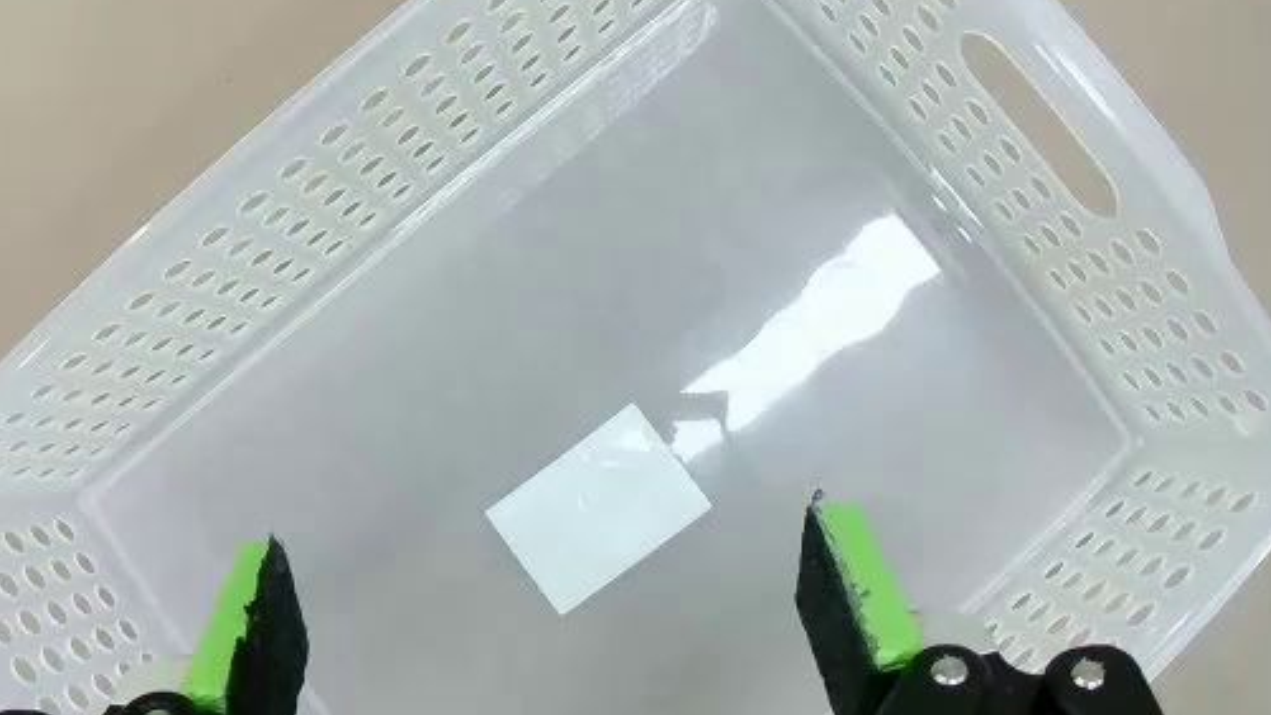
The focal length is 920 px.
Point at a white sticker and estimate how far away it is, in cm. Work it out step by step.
Position in the image: (594, 515)
Edge pixels: (523, 565), (674, 453)
Apparent size = √((674 - 523)² + (565 - 453)²) = 188 px
True size ≈ 5.1 cm
Distance from the camera = focal length · true size / apparent size = 920 · 5.1 / 188 = 25.0 cm
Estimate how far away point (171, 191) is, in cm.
27.1
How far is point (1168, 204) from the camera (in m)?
0.16
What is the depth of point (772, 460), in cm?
23.5
